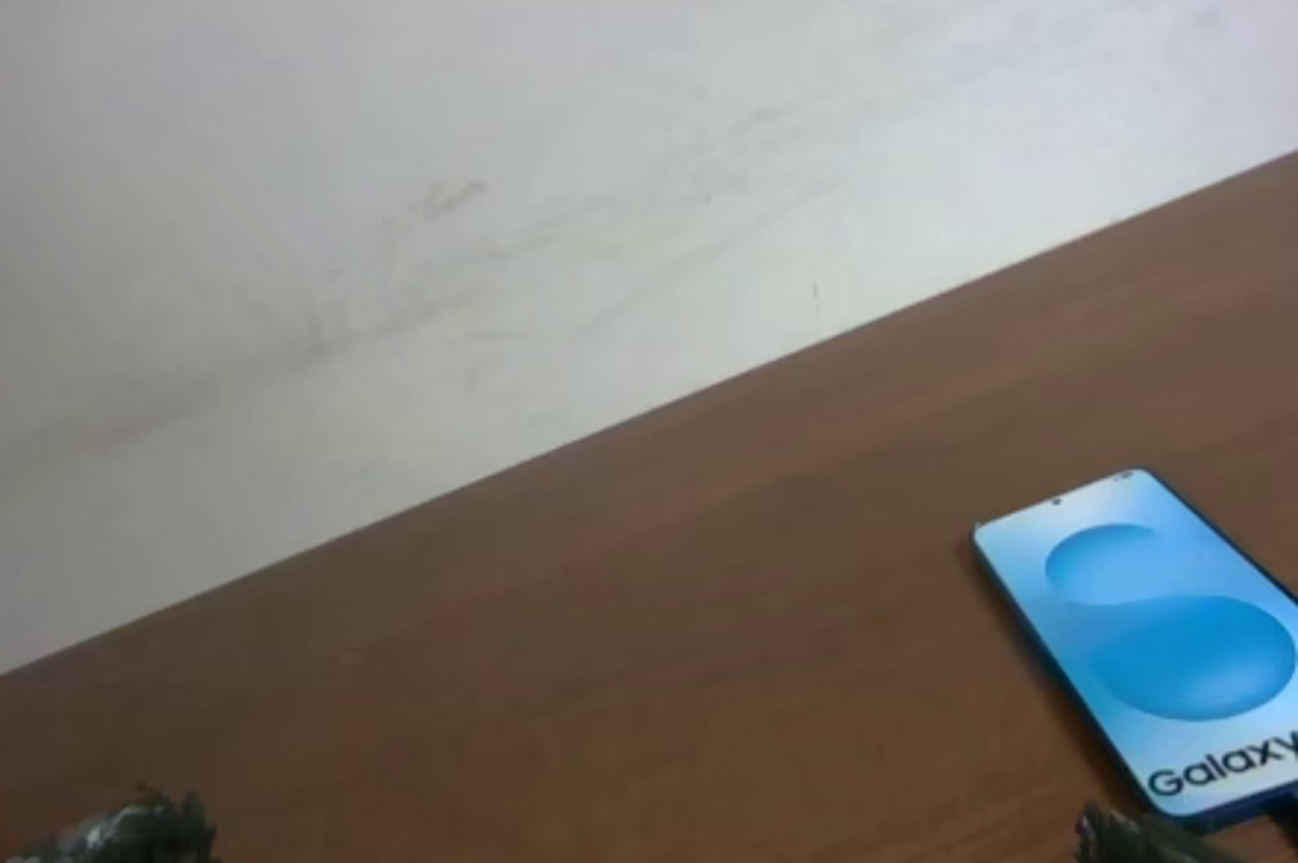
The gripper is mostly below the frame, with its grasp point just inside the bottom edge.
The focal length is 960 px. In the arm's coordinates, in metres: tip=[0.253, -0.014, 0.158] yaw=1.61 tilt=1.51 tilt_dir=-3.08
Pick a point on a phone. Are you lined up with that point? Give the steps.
Phone: at (1240, 708)
Spot straight below the gripper: below the image
Offset right in the image ≈ 0.115 m
Offset up in the image ≈ 0.146 m
Image right, in the arm's axes = (cos(yaw), sin(yaw)) = (cos(1.61), sin(1.61)) = (-0.039, 0.999)
Image up, in the arm's axes = (-sin(yaw), cos(yaw)) = (-0.999, -0.039)
Move = offset right · image right + offset up · image up = 0.115 · (-0.039, 0.999) + 0.146 · (-0.999, -0.039) = (-0.150, 0.109) m
Goal = tip + move = (0.253, -0.014) + (-0.150, 0.109) = (0.103, 0.095) m
Distance to move = √((-0.150)² + 0.109²) = 0.185 m
Lined up (within 0.02 m)? 0.185 ≥ 0.02, so no
